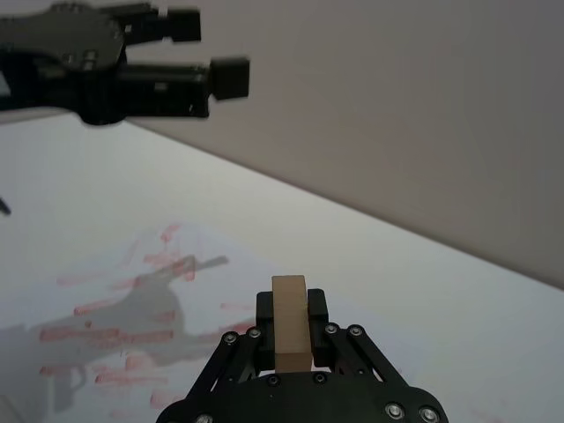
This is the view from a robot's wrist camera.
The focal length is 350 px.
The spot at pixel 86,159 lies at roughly 0.505 m from the camera.
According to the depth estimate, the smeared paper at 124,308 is 0.276 m from the camera.
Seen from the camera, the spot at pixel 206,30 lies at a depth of 0.486 m.
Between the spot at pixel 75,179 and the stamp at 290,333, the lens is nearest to the stamp at 290,333.
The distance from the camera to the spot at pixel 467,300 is 0.313 m.
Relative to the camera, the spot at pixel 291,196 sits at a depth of 0.456 m.
